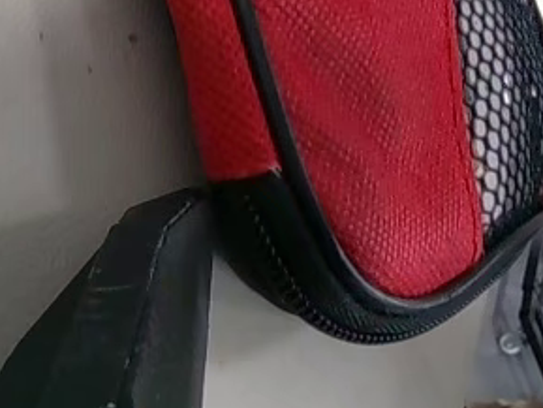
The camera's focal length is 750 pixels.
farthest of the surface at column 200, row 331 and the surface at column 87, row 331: the surface at column 200, row 331
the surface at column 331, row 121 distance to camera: 11 centimetres
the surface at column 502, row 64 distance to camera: 17 centimetres
